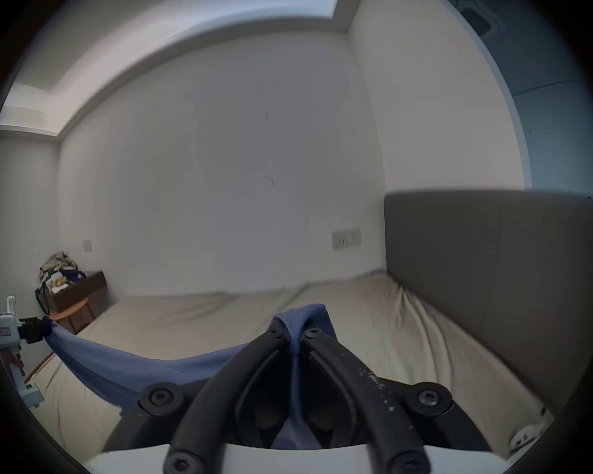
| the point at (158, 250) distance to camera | 1.03m |
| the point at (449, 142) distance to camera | 0.46m |
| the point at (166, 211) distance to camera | 0.99m |
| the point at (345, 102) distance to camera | 0.91m |
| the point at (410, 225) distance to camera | 0.74m |
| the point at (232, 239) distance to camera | 1.04m |
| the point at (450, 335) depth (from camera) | 0.44m |
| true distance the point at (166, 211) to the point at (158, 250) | 0.28m |
